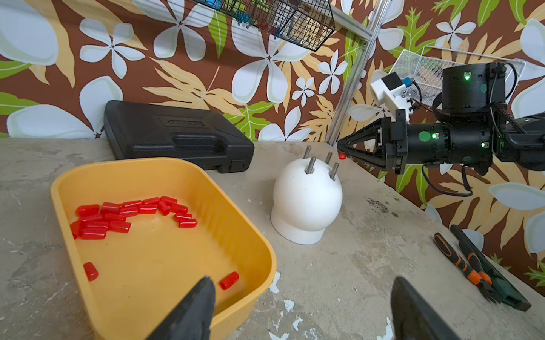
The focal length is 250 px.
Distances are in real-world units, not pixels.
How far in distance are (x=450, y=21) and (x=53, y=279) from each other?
3.088 feet

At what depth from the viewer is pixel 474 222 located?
0.64 meters

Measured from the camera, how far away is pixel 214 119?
1.935 feet

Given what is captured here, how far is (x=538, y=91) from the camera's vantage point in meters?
0.51

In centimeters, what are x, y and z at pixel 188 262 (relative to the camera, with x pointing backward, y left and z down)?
(-33.6, 9.8, 10.3)

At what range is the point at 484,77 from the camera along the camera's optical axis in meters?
0.28

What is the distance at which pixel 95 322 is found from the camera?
0.20 meters

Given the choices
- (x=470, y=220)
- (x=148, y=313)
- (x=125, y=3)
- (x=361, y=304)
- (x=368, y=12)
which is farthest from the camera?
(x=368, y=12)

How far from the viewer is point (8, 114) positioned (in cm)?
46.8

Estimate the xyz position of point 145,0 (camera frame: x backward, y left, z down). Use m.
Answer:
(-0.473, 0.227, -0.291)

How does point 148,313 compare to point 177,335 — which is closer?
point 177,335

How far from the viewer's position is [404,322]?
0.08m

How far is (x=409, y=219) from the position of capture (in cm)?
60.5

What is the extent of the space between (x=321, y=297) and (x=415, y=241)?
0.999 ft

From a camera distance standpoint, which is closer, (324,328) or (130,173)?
(324,328)

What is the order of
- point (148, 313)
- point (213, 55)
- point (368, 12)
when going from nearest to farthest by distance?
point (148, 313) < point (213, 55) < point (368, 12)

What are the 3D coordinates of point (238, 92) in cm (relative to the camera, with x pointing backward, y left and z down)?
(-67.5, 8.6, -19.4)

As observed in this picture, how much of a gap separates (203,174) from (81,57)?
12.25 inches

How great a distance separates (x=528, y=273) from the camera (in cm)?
56.6

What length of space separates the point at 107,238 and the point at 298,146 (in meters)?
0.57

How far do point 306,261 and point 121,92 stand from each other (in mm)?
464

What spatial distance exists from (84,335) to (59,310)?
0.04 meters

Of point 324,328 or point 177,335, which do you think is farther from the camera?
point 324,328
